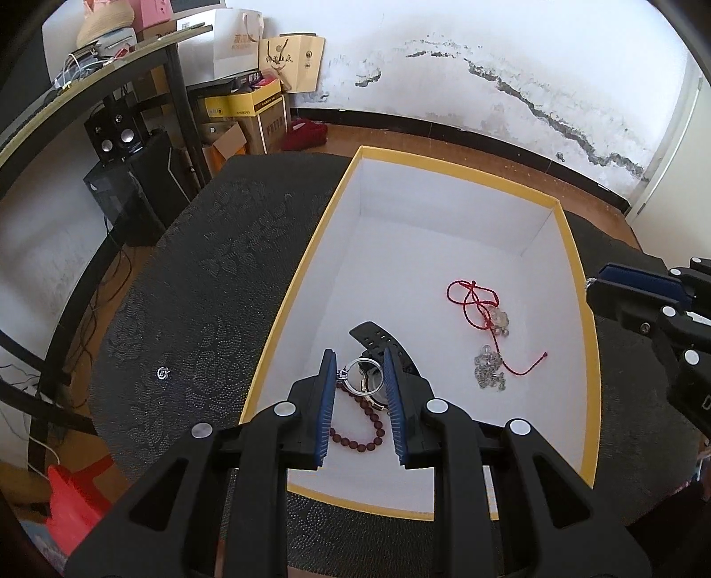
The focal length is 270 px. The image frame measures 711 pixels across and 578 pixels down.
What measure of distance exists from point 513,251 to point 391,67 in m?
1.319

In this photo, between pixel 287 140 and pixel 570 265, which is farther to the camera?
pixel 287 140

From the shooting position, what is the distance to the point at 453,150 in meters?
1.319

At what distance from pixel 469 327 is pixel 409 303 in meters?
0.070

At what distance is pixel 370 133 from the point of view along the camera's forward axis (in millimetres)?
1372

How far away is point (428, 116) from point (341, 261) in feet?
4.581

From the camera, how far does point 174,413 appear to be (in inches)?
8.29

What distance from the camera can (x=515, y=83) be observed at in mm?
942

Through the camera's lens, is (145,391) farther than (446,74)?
No

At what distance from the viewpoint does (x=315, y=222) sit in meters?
0.351

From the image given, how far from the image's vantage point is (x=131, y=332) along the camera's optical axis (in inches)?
9.91

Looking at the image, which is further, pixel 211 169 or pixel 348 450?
pixel 211 169

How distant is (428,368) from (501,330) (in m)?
0.099

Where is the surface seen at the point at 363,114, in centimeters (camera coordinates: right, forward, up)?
(3.8, 133.4, 99.0)

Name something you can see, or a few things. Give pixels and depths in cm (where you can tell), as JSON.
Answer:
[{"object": "dark patterned cloth", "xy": [209, 276], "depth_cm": 30.1}, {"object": "yellow-rimmed white box", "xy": [573, 249], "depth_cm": 20.3}, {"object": "small silver ring", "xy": [162, 372]}, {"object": "red stool", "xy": [73, 503]}, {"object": "silver chain", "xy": [489, 374]}]

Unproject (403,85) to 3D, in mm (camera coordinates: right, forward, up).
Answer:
(248, 1141, 1076)

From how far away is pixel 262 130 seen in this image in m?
1.048

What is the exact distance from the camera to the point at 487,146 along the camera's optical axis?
1.304 meters
